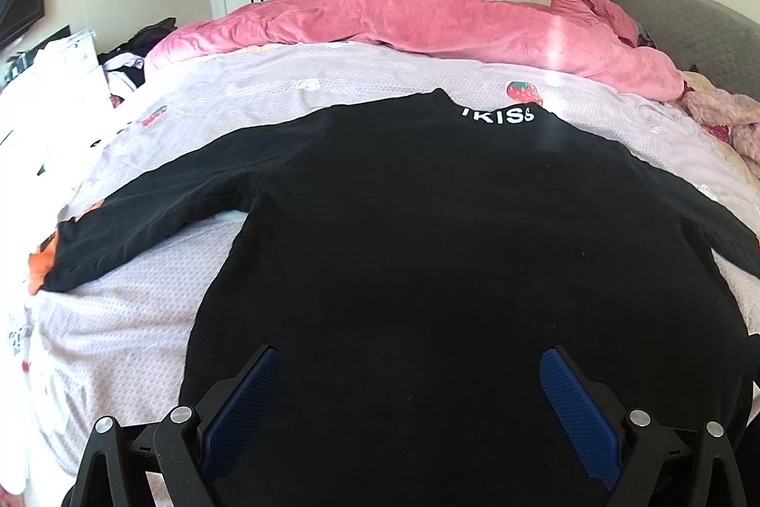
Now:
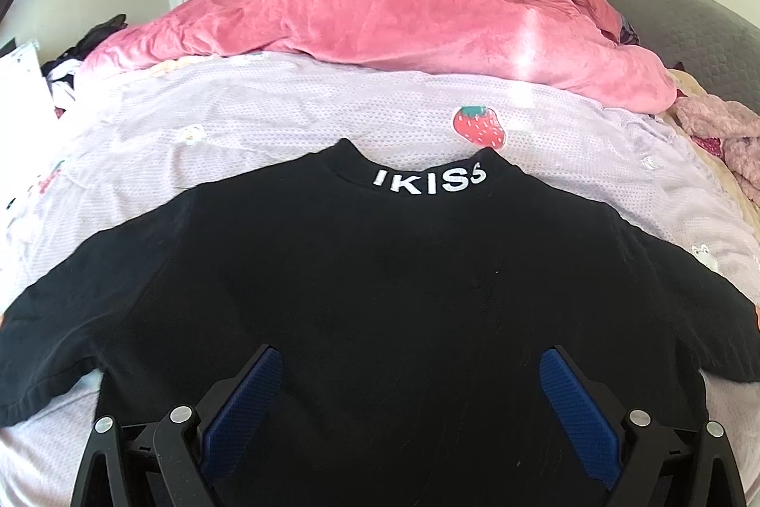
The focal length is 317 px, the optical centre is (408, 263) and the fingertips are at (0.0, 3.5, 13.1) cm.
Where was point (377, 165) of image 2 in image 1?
[462, 106]
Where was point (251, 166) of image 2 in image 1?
[373, 99]
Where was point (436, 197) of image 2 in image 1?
[502, 126]
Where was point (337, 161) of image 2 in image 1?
[436, 99]
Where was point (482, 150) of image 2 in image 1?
[530, 103]
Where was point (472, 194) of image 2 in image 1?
[525, 127]
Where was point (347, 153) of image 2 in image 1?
[442, 97]
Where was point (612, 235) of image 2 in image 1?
[626, 161]
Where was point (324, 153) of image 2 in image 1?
[427, 94]
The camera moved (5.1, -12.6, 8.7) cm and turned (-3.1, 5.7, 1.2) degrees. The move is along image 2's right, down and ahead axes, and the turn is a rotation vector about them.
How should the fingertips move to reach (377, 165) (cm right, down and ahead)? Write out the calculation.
Same point in image 1: (462, 106)
Lens distortion: too large to triangulate
Depth by eye ≈ 24.8 cm
Right of the camera ≈ -2.5 cm
Down from the camera ≈ -7.9 cm
From the fingertips = (right, down, depth) − fingertips = (-2.5, -7.9, 24.8) − (0.0, 3.5, 13.1) = (-2.5, -11.4, 11.7) cm
Between the fingers? no
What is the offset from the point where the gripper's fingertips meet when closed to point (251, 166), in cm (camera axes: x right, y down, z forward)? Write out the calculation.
Same point in image 1: (373, 99)
Lens distortion: too large to triangulate
Depth by eye ≈ 24.1 cm
Right of the camera ≈ -13.5 cm
Down from the camera ≈ -8.4 cm
From the fingertips = (right, down, depth) − fingertips = (-13.5, -8.4, 24.1) − (0.0, 3.5, 13.1) = (-13.5, -11.9, 11.0) cm
Between the fingers? no
